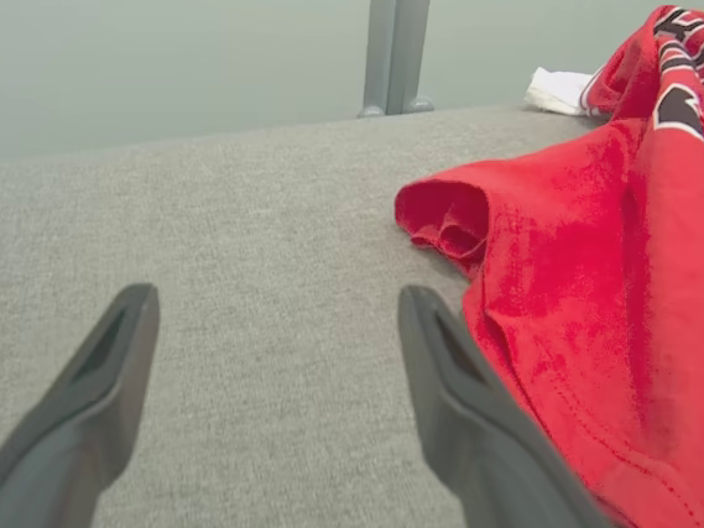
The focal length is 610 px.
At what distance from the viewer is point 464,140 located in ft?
1.25

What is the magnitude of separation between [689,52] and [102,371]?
14.56 inches

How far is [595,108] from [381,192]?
17.0cm

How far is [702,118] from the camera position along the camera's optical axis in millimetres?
281

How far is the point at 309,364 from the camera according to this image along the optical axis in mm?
217

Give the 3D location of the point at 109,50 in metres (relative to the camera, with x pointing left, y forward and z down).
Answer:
(0.249, 0.594, -0.223)

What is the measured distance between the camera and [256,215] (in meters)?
0.29

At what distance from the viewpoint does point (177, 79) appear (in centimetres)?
63.8

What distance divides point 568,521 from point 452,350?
31mm

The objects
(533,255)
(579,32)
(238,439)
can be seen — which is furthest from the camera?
(579,32)

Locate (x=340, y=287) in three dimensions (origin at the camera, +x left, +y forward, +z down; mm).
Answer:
(5, 252, 10)

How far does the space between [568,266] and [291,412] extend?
120 mm

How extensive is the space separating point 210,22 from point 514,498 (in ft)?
2.08

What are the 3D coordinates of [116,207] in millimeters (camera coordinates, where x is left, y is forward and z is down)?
(121, 298, -30)

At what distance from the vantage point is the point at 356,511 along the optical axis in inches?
6.95

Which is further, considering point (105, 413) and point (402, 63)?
point (402, 63)

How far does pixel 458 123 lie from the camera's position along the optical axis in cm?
41.4

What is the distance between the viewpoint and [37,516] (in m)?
0.06

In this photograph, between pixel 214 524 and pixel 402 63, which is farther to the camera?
pixel 402 63

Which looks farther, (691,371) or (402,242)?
(402,242)

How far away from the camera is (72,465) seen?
0.221 feet

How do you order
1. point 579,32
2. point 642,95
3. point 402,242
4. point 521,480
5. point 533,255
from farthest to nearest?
point 579,32, point 642,95, point 402,242, point 533,255, point 521,480

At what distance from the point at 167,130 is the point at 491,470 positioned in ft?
2.15
